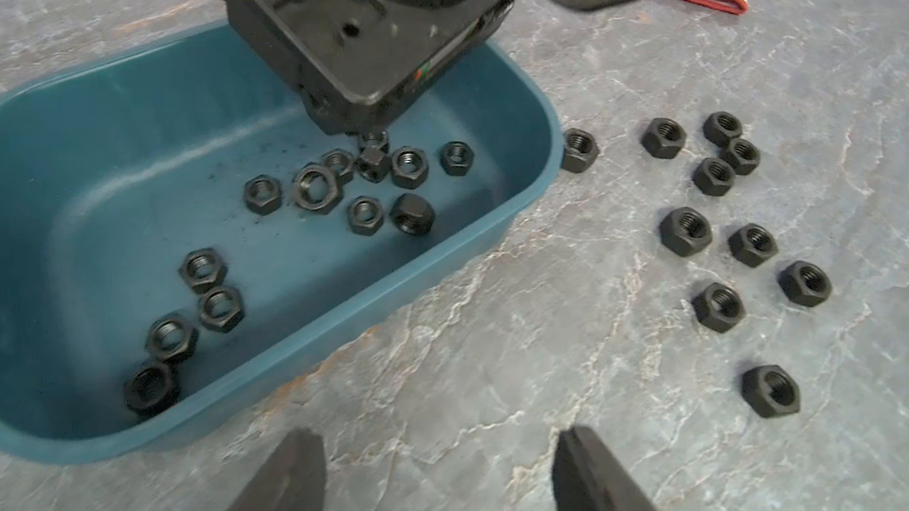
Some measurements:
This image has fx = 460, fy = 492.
Input: Approach-axis distance from fingertips to the teal storage box @ x=90, y=179, please. (in inches) A rough figure will do. Say it as you would aloud.
Output: six inches
Input: Would you say the teal storage box @ x=90, y=179 is left or right of the gripper?
Output: left
